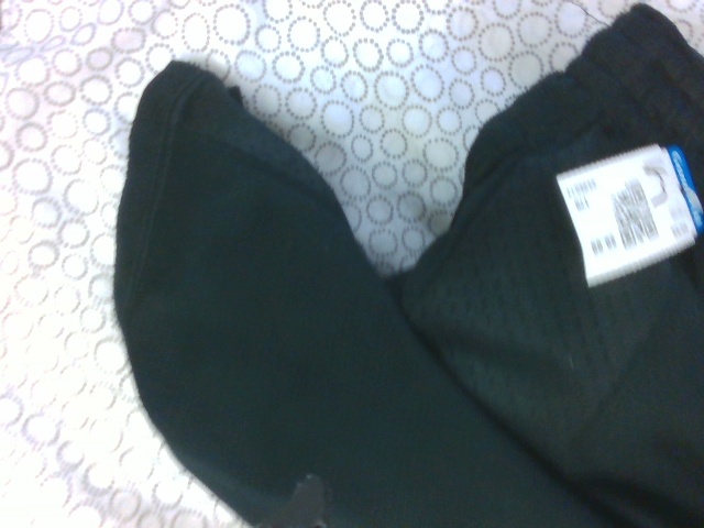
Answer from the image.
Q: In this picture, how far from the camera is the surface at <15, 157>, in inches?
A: 11.5in
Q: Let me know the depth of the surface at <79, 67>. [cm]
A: 29.2cm
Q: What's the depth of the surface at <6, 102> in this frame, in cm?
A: 29.0cm
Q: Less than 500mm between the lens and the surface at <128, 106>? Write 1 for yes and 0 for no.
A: 1
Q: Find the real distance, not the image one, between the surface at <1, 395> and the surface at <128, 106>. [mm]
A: 137mm
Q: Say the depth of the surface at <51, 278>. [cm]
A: 29.3cm
